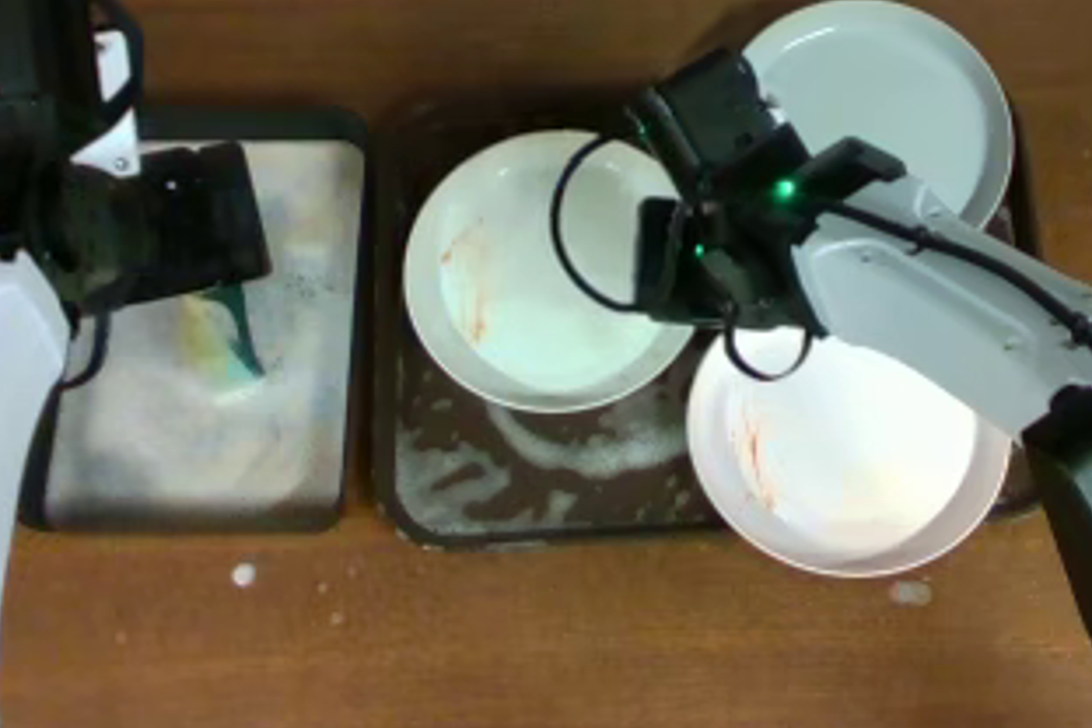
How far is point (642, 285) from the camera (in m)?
0.851
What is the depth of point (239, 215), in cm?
75.8
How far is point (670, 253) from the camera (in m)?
0.857
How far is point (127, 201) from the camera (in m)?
0.687
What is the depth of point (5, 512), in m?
0.509
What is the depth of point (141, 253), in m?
0.702
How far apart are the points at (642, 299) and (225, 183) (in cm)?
22.3
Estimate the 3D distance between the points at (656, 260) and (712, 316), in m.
0.043
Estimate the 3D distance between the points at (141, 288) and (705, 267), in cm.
27.4
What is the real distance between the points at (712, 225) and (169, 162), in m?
0.266
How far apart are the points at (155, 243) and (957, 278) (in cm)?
36.6
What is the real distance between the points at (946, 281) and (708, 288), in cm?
24.3
